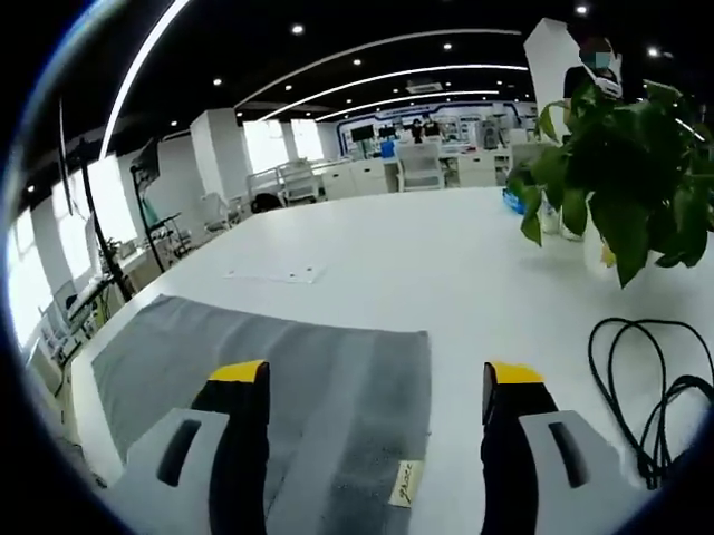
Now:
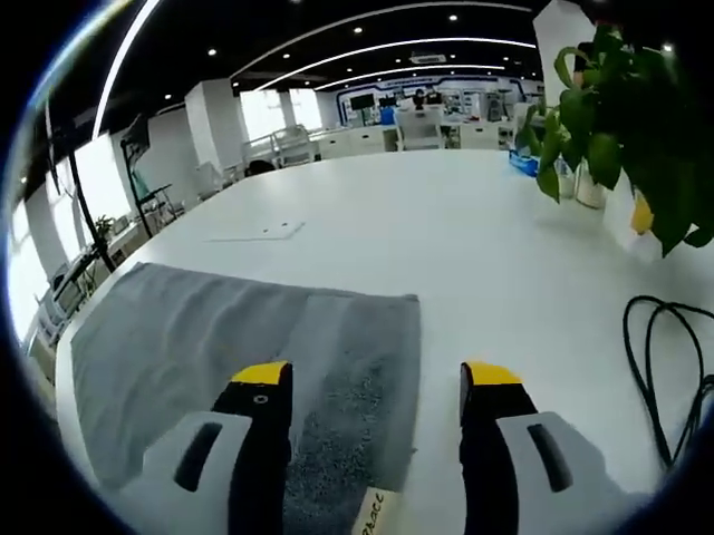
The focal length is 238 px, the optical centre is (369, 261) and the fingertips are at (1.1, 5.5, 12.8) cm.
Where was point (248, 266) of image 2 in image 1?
[280, 307]
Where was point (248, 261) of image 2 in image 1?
[279, 302]
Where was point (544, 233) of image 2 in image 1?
[530, 269]
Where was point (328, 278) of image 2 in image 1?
[353, 318]
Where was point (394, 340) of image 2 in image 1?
[409, 368]
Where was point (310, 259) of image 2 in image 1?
[336, 302]
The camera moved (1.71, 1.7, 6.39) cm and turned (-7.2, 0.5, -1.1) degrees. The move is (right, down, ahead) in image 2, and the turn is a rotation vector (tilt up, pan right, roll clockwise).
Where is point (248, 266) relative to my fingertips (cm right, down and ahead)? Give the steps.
Same point in image 1: (280, 307)
Lens distortion: too large to triangulate
Estimated depth ≈ 28.4 cm
Right of the camera ≈ -15.9 cm
Down from the camera ≈ 0.8 cm
Offset = (right, down, depth) - fingertips = (-15.9, 0.8, 28.4) - (1.1, 5.5, 12.8) = (-17.0, -4.7, 15.6) cm
Would closing now pinch that exact spot? no
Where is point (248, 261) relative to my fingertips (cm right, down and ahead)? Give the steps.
Same point in image 1: (279, 302)
Lens distortion: too large to triangulate
Estimated depth ≈ 29.7 cm
Right of the camera ≈ -16.6 cm
Down from the camera ≈ 0.0 cm
Offset = (right, down, depth) - fingertips = (-16.6, 0.0, 29.7) - (1.1, 5.5, 12.8) = (-17.7, -5.5, 16.9) cm
Would closing now pinch that exact spot? no
